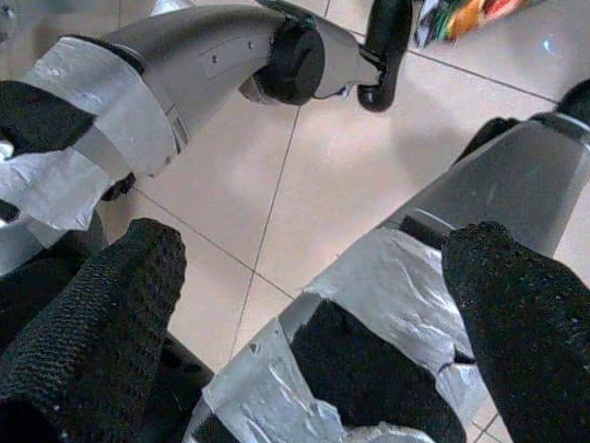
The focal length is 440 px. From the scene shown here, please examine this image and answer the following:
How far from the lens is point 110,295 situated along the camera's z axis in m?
0.072

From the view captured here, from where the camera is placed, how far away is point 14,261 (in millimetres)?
230

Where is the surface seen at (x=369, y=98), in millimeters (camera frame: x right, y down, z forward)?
(115, -189, 676)

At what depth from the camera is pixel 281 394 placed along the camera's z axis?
0.120 metres

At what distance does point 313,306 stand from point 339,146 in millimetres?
629

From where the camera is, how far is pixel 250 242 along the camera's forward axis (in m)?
0.908

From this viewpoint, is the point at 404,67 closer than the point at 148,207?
Yes

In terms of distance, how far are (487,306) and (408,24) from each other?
633mm

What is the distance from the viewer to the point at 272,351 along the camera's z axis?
0.427 ft

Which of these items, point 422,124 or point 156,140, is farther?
point 422,124

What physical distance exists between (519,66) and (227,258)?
0.646 meters

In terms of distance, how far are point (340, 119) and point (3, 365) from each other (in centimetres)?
70.4

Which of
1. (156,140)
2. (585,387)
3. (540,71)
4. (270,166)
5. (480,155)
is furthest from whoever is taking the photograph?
(270,166)

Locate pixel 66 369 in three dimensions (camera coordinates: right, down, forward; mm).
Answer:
(-31, 20, 60)

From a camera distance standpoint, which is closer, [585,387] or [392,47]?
[585,387]

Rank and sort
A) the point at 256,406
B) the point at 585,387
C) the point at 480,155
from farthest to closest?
1. the point at 480,155
2. the point at 256,406
3. the point at 585,387

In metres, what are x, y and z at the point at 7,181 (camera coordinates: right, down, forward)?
(-0.146, -0.021, 0.219)

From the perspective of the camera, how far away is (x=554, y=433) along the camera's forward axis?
0.069m

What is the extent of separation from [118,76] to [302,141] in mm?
542

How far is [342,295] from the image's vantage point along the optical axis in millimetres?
140

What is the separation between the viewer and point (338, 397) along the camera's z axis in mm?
119

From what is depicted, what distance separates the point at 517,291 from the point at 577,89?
1.948ft

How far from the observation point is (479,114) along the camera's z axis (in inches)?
24.49
